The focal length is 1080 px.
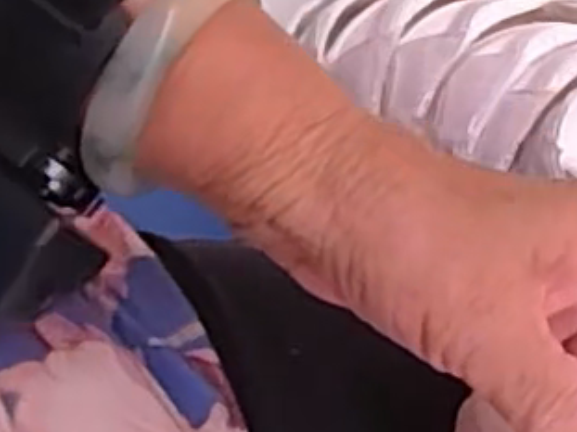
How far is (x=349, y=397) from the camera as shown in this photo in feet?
1.250

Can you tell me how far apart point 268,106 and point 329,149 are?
1.8 centimetres

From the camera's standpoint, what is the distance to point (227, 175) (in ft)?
0.879

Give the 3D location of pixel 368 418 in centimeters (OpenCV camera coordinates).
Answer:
(2.8, 6.9, 37.9)

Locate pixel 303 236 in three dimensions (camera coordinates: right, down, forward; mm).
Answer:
(4, 5, 266)

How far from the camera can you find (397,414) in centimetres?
37.8

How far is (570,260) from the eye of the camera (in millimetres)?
260

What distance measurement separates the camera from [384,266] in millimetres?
255

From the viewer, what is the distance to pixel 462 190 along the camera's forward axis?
260mm

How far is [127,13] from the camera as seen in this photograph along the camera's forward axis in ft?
0.892

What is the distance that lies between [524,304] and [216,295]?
15.7cm

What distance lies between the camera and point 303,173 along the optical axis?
262 millimetres

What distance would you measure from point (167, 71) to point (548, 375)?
0.380 feet

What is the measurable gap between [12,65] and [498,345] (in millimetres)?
138

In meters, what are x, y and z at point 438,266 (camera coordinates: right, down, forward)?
(0.035, 0.012, 0.251)

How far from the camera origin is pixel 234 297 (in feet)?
1.283
